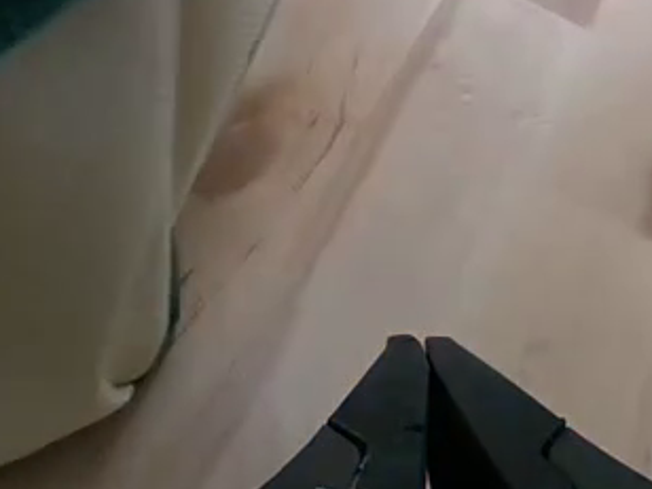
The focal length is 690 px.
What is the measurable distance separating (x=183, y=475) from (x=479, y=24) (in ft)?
0.487

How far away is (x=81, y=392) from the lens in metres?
0.117

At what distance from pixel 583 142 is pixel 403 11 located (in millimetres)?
63

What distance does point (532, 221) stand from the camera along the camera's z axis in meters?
0.171

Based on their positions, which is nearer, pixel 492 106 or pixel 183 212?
pixel 183 212

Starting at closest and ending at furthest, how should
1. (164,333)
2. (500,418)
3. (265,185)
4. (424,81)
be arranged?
(500,418) → (164,333) → (265,185) → (424,81)

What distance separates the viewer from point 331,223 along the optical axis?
15.9 centimetres

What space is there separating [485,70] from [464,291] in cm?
7.0

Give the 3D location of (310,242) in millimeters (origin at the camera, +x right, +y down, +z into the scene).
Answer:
(-3, 0, 156)

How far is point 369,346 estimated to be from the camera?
14.7cm

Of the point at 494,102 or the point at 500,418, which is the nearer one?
the point at 500,418

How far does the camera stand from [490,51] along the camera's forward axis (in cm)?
19.6

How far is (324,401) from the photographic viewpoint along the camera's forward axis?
13.9 cm

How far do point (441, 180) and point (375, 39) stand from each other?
47 millimetres

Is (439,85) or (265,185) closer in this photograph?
(265,185)

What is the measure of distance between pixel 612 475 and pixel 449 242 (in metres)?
0.103

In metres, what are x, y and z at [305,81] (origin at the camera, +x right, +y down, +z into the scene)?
(-0.005, -0.042, 0.177)

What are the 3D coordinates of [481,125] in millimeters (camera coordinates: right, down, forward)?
(42, -32, 182)

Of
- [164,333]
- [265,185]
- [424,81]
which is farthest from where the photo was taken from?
[424,81]

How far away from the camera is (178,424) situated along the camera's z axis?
5.18 inches

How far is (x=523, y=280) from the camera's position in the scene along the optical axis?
16.2 cm

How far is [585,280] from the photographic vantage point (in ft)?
0.543

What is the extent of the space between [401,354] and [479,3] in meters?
0.145
